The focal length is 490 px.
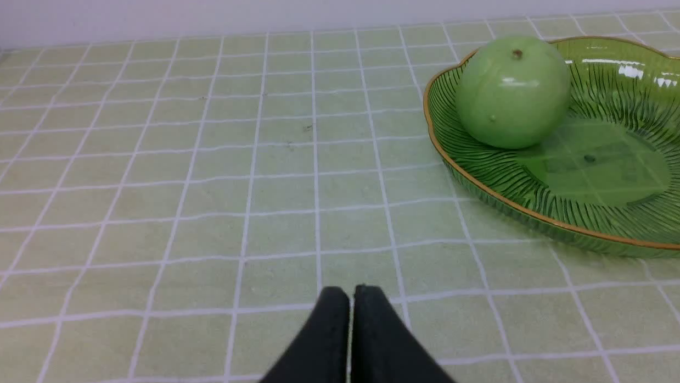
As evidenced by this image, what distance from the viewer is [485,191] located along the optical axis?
11.84 inches

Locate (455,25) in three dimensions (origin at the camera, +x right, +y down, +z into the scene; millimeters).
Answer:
(129, -186, 558)

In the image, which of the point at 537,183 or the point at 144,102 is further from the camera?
the point at 144,102

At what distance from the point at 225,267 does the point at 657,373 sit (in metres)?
0.241

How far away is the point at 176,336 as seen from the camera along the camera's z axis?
0.271 m

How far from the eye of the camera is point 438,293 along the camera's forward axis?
0.942ft

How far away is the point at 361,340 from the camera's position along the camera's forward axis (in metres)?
0.094

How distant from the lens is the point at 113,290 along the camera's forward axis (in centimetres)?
29.6

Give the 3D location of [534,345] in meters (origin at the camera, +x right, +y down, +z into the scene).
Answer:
(0.102, 0.081, 0.260)

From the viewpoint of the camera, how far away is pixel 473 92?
0.355m

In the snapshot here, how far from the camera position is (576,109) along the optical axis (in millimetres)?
418

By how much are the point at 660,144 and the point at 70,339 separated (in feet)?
1.392

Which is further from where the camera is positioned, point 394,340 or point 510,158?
point 510,158

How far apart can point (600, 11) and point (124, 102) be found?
0.521 metres

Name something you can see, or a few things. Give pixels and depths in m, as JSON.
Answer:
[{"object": "round glossy green fruit", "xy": [511, 94], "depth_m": 0.340}]

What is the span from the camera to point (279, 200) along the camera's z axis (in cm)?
35.2

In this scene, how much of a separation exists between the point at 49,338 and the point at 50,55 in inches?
14.72

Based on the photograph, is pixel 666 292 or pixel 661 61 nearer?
pixel 666 292
